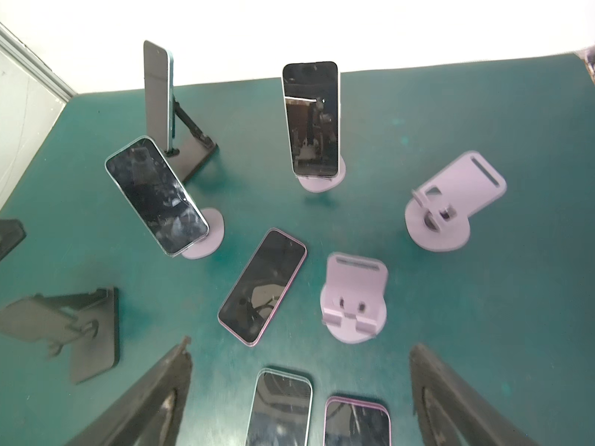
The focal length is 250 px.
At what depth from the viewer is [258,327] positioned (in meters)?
0.344

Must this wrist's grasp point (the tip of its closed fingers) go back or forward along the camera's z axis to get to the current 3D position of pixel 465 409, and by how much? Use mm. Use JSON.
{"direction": "back", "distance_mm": 30}

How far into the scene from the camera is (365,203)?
0.391 m

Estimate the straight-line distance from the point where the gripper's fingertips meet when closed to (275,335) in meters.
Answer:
0.266

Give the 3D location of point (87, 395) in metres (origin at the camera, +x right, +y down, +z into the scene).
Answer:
(-0.293, 0.224, 0.359)

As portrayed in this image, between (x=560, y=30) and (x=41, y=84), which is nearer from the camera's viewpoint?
(x=560, y=30)

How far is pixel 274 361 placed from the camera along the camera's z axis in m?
0.331

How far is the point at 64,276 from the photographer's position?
17.51 inches

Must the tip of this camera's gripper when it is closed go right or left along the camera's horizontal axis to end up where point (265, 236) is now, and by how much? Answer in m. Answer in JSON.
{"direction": "left", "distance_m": 0.048}

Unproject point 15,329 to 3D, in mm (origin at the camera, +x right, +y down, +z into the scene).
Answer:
(-342, 120, 312)

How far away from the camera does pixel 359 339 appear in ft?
1.052

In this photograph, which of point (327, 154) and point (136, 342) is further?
point (136, 342)

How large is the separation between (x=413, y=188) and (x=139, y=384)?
1.298 feet

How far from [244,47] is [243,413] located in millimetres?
596

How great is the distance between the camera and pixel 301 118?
325 mm

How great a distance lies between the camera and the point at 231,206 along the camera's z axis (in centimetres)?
43.6

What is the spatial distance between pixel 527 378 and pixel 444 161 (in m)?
0.277

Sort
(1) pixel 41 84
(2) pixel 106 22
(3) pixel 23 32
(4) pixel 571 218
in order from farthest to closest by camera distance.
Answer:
(1) pixel 41 84 > (3) pixel 23 32 > (2) pixel 106 22 > (4) pixel 571 218

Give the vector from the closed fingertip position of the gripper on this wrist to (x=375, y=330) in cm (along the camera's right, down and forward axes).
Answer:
(8.4, 6.1, 17.9)

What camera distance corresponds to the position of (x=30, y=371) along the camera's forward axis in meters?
0.388

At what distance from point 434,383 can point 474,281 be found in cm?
30.5

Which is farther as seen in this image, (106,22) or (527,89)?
(106,22)

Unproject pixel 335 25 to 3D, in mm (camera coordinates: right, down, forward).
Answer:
(71, -340, 449)

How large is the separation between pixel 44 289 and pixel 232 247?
13.59 inches

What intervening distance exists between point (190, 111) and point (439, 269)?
0.563 m

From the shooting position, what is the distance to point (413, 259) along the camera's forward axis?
1.134ft

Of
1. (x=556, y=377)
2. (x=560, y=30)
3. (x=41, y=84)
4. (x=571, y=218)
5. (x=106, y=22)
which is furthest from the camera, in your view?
(x=41, y=84)
